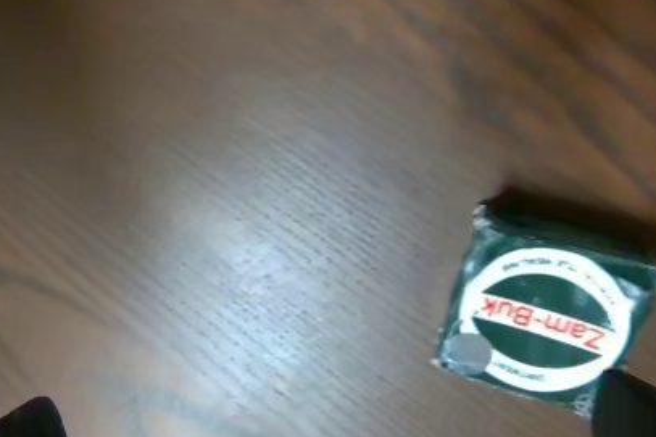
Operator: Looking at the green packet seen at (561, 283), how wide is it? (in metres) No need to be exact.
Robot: 0.06
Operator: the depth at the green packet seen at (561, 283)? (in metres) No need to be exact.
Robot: 0.18
